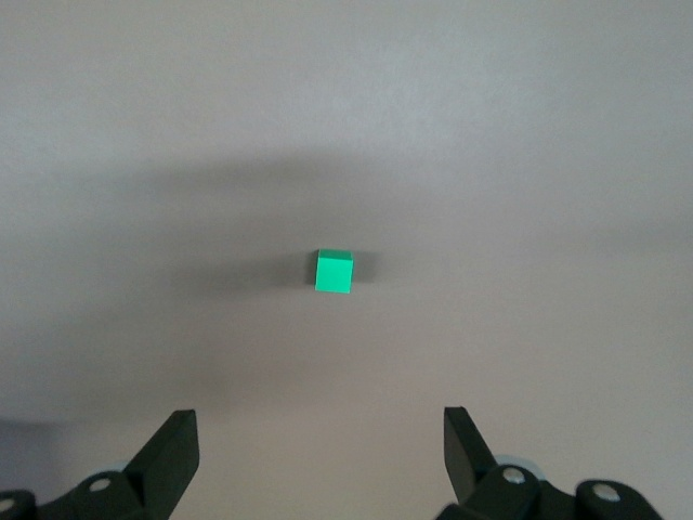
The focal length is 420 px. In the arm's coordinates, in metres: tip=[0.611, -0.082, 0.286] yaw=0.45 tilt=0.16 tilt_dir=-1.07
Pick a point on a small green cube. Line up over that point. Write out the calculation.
Small green cube: at (336, 264)
Spot straight below the gripper: (333, 241)
Error right in the image ≈ 0.003 m
Error up in the image ≈ -0.019 m
Image right, in the arm's axes = (cos(yaw), sin(yaw)) = (cos(0.45), sin(0.45)) = (0.900, 0.435)
Image up, in the arm's axes = (-sin(yaw), cos(yaw)) = (-0.435, 0.900)
Move = error right · image right + error up · image up = 0.003 · (0.900, 0.435) + (-0.019) · (-0.435, 0.900) = (0.011, -0.016) m
Target = tip + move = (0.611, -0.082) + (0.011, -0.016) = (0.622, -0.098) m
Distance to move = √(0.011² + (-0.016)²) = 0.019 m
Already lined up (within 0.02 m)? 0.019 < 0.02, so yes
